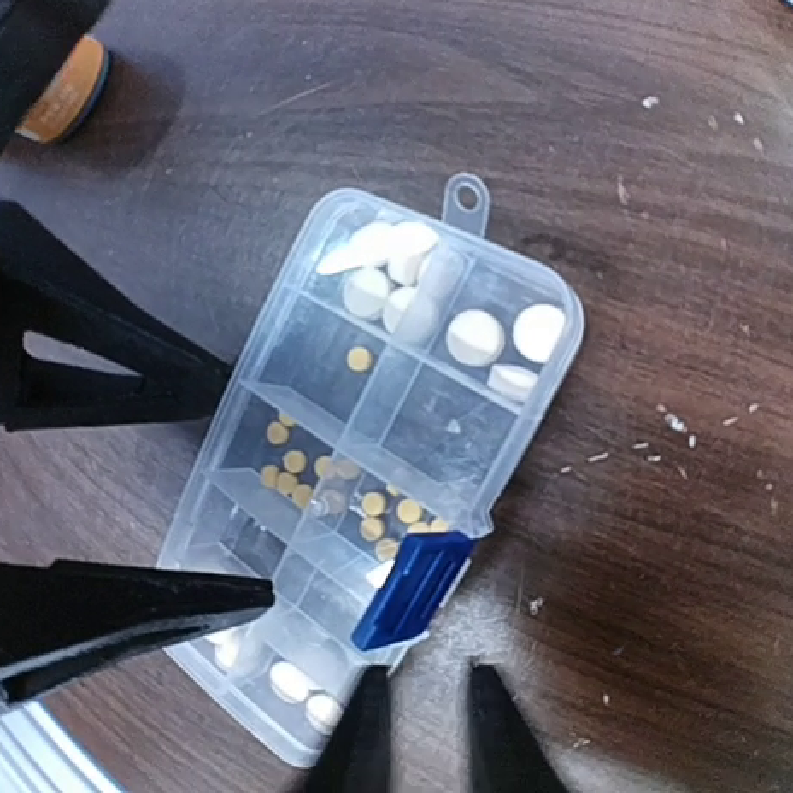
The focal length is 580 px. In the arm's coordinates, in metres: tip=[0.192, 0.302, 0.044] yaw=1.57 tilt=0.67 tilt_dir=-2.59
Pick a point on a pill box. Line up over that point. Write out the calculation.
Pill box: pixel (414, 424)
Where the gripper would land: (487, 635)
Offset right in the image ~ -0.015 m
Offset up in the image ~ 0.049 m
Image right, in the arm's axes = (cos(yaw), sin(yaw)) = (cos(1.57), sin(1.57)) = (0.001, 1.000)
Image up, in the arm's axes = (-sin(yaw), cos(yaw)) = (-1.000, 0.001)
Move = offset right * image right + offset up * image up = -0.015 * (0.001, 1.000) + 0.049 * (-1.000, 0.001) = (-0.049, -0.015) m
Goal = tip + move = (0.192, 0.302) + (-0.049, -0.015) = (0.143, 0.287) m
Length of the move = sqrt((-0.049)**2 + (-0.015)**2) = 0.051 m
Lined up already (within 0.02 m)? 0.051 >= 0.02, so no
